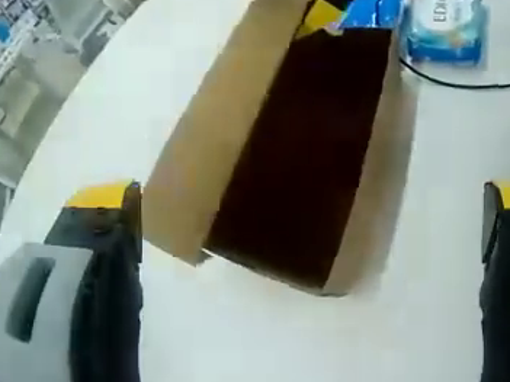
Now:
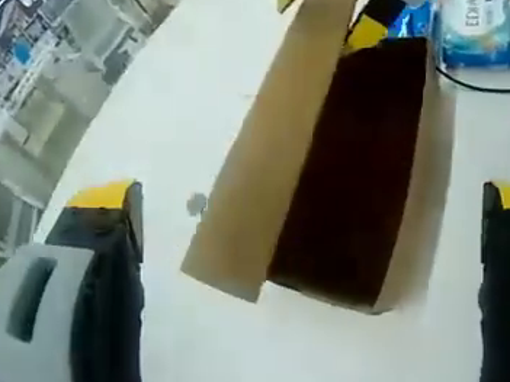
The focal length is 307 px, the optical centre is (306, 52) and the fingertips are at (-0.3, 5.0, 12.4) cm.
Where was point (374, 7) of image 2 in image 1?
out of view
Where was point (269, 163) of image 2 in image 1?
[215, 137]
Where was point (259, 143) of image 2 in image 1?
[206, 118]
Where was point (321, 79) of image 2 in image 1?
[274, 57]
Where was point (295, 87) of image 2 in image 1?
[248, 65]
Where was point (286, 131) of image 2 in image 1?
[235, 107]
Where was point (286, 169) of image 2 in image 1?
[232, 141]
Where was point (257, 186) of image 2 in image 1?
[202, 157]
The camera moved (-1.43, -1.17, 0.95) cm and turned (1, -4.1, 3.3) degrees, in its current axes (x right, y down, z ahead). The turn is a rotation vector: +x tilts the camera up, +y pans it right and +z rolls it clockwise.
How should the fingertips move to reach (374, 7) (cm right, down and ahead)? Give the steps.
Match in image 1: out of view, so can't triangulate
Estimated depth ≈ 20.0 cm
Right of the camera = (x - centre x) × depth / focal length = (374 - 306) × 20.0 / 307 = 4.4 cm
Down from the camera = (y - centre y) × depth / focal length = (7 - 52) × 20.0 / 307 = -2.9 cm
From the fingertips = (right, down, depth) - fingertips = (4.4, -2.9, 20.0) - (-0.3, 5.0, 12.4) = (4.7, -7.9, 7.6) cm
Between the fingers? no
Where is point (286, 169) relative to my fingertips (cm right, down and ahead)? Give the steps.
Match in image 1: (232, 141)
Lens distortion: small
Corrected for the turn = (232, 141) rotated by (-1, 4.1, -3.3) degrees = (260, 149)
Parallax in x = 260 - 286 = -26 px
Pixels from centre = 260 - 306 = -46 px
Depth = (focal length × move right - pixels from centre × move ahead) / parallax = (307 × (-1.43) - (-46) × 0.95) / (-26) = (-439.01 - (-43.7)) / (-26) = -395.31 / (-26) = 15.2 cm
Right of the camera ≈ -1.0 cm
Down from the camera ≈ 6.1 cm
From the fingertips = (right, down, depth) - fingertips = (-1.0, 6.1, 15.2) - (-0.3, 5.0, 12.4) = (-0.7, 1.1, 2.8) cm
Between the fingers? no
